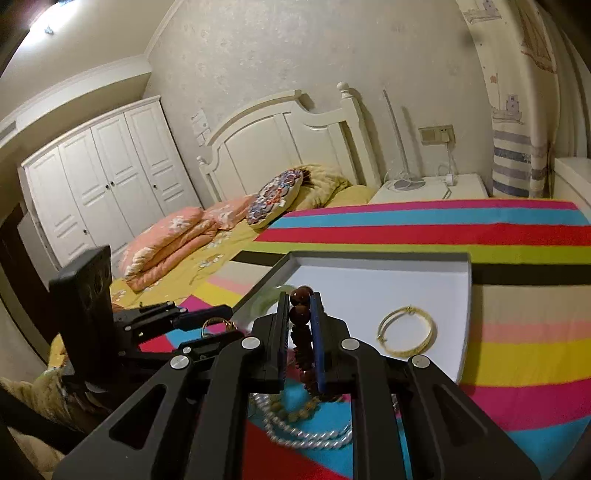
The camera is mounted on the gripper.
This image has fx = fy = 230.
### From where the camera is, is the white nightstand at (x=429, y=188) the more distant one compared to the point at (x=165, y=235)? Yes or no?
No.

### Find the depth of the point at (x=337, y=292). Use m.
~0.31 m.

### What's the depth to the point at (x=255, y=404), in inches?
~8 in.

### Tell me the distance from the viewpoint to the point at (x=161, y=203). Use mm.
~2086 mm.

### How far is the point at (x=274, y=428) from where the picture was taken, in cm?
~16 cm.

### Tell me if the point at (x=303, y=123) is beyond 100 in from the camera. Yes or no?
No.

